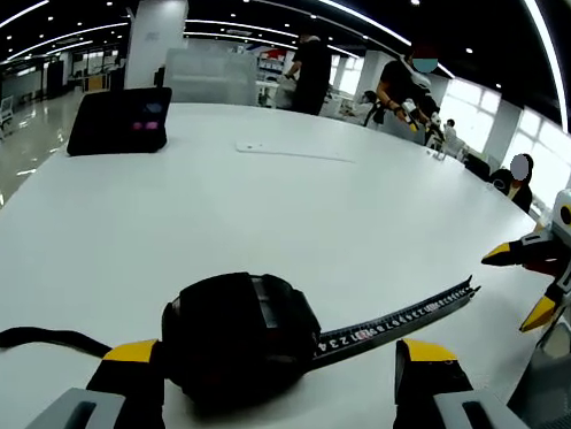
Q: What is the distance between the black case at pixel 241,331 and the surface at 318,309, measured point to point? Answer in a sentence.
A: As the crow flies, the black case at pixel 241,331 to the surface at 318,309 is 0.138 m.
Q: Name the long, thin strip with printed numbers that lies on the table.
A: tape measure blade
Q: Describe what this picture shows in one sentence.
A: A wide-angle view from a gripper with yellow-tipped fingers shows a black tape measure, partly pulled out, on a white table in a bright office with people in the background.
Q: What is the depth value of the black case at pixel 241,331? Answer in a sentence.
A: The black case at pixel 241,331 lies at roughly 0.091 m from the camera.
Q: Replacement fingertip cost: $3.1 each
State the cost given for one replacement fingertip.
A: $3.1
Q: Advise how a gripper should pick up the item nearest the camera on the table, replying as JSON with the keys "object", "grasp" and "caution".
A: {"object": "black tape measure", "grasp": "close the fingers on opposite sides of the body", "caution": "avoid pinching or bending the extended blade"}
